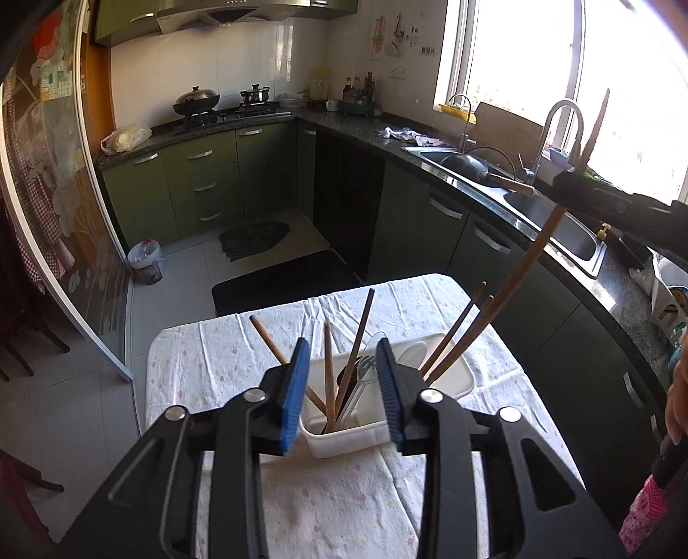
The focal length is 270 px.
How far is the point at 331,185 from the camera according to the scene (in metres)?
1.35

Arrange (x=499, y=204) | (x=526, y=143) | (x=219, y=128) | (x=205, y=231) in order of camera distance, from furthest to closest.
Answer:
(x=205, y=231), (x=219, y=128), (x=526, y=143), (x=499, y=204)

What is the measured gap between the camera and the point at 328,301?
0.45 meters

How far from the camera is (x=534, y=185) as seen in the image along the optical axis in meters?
0.83

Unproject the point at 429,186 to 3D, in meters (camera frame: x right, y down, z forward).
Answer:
(0.281, -0.303, 0.777)

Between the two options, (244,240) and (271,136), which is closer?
(271,136)

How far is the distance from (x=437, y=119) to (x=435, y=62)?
360 millimetres

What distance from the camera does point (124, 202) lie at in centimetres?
114.1

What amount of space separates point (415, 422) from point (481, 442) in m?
0.02

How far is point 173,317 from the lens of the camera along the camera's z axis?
3.989 ft

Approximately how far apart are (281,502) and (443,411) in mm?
281

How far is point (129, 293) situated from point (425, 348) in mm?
1707

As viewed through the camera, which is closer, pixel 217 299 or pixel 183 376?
pixel 183 376

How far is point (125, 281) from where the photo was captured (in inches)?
48.15

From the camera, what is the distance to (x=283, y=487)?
0.23m

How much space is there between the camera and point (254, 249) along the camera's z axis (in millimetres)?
1651

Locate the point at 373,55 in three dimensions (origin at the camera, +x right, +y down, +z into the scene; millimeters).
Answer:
(218, -1537, 1302)

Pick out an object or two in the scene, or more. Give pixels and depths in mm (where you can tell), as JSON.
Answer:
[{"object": "glass sliding door", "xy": [56, 214]}, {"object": "white utensil holder", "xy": [344, 443]}, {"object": "steel sink", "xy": [554, 227]}, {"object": "wok", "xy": [468, 165], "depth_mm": 826}, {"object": "pink sleeve", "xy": [645, 507]}, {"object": "long wooden chopstick", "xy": [529, 262]}]
